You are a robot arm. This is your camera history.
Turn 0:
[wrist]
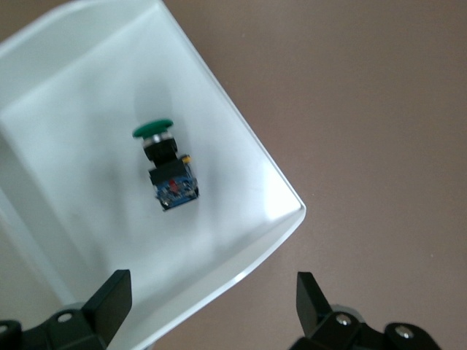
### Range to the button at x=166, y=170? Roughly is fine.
256 mm.

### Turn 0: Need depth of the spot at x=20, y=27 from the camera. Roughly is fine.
356 mm.

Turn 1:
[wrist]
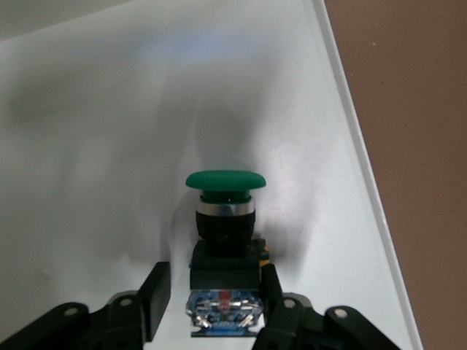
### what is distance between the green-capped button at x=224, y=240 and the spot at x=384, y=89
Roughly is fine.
184 mm.

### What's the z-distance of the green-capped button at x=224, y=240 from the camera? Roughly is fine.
141 mm.

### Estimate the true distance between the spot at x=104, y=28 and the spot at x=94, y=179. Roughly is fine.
86 mm.

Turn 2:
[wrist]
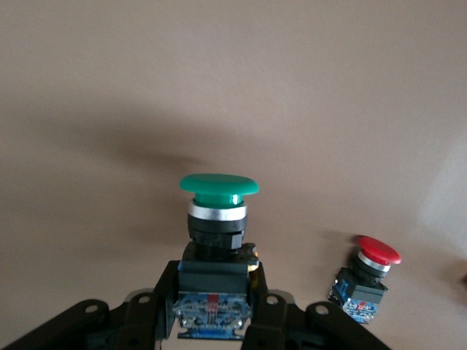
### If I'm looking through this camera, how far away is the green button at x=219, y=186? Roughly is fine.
141 mm.

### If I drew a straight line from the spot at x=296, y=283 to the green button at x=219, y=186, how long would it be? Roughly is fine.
191 mm.

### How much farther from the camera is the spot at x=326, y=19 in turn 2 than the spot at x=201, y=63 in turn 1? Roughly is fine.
68 mm.

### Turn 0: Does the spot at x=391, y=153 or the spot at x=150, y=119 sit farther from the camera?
The spot at x=391, y=153.

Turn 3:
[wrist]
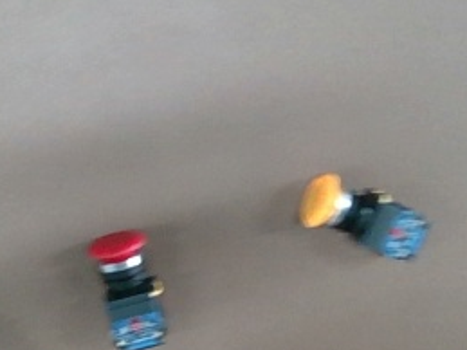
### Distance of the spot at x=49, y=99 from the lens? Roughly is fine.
468 mm.

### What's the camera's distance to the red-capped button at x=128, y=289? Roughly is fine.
474 mm.

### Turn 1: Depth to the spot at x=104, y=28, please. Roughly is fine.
159 mm.

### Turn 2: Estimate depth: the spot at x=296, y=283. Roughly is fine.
285 mm.

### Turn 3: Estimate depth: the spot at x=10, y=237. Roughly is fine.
477 mm.

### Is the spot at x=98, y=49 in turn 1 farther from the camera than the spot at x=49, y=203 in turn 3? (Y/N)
N.

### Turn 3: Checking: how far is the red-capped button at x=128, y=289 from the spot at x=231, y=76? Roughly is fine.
163 mm.

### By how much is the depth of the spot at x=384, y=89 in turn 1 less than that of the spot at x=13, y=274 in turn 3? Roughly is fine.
254 mm.

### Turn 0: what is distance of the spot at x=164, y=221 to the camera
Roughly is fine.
288 mm.

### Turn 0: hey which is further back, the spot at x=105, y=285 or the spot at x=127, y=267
The spot at x=127, y=267.

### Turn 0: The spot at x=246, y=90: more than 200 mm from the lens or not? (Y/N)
Y.

